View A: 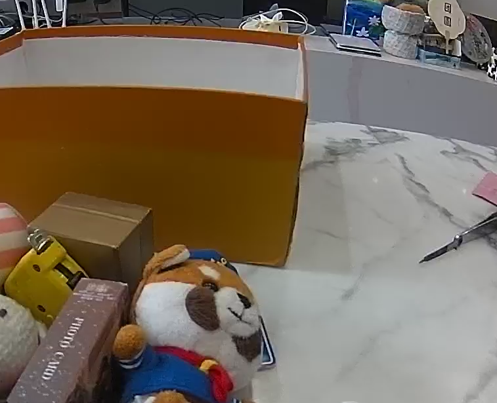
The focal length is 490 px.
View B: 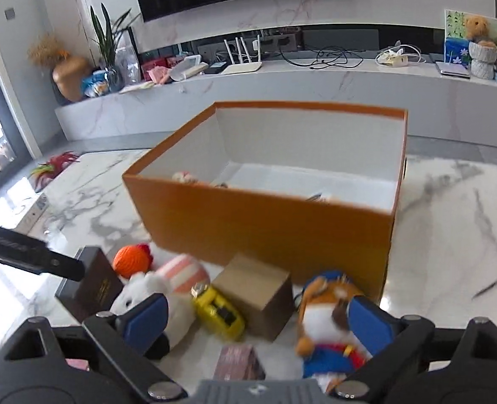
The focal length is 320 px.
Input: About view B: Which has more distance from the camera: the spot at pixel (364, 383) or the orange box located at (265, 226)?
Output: The orange box located at (265, 226) is further.
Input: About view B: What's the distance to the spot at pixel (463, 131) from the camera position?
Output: The camera is 47.0 inches from the spot at pixel (463, 131).
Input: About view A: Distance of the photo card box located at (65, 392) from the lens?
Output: Roughly 6.3 inches from the viewpoint.
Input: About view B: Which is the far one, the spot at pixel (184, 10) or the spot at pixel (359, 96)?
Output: It would be the spot at pixel (184, 10).
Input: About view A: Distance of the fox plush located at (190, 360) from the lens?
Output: The camera is 7.7 inches from the fox plush located at (190, 360).
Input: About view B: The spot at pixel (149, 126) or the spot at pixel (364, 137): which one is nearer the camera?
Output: The spot at pixel (364, 137).
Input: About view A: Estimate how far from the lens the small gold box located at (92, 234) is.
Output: It's about 9.8 inches away.
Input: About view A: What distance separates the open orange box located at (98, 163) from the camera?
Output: The camera is 11.9 inches from the open orange box located at (98, 163).
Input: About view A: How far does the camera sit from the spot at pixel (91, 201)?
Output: Maybe 10.9 inches.
